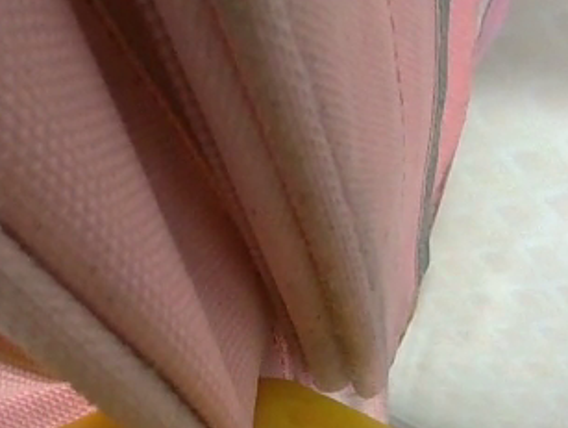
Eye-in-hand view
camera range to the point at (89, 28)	56 mm
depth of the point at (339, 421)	81 mm
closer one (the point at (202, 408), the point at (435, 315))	The point at (202, 408)
